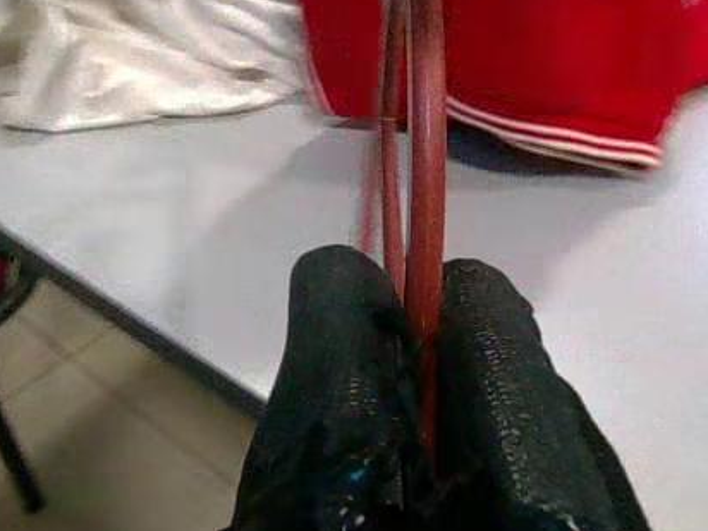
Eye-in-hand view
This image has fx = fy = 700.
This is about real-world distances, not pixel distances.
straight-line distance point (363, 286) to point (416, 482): 2.3 centimeters
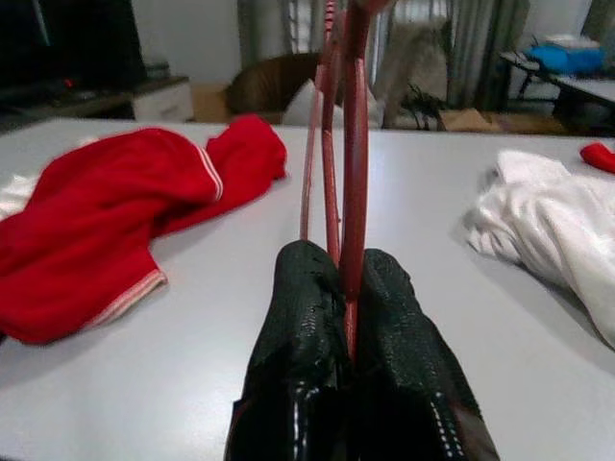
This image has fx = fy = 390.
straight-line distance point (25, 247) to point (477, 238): 38.7 centimeters
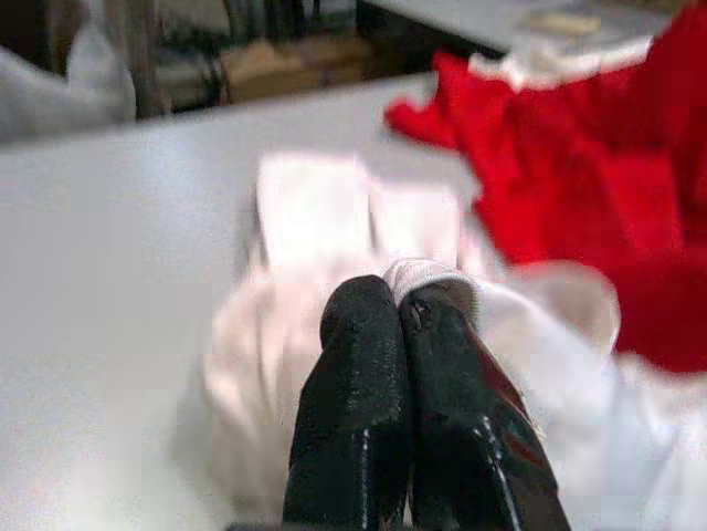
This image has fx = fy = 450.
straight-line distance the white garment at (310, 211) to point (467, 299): 21.4 centimeters
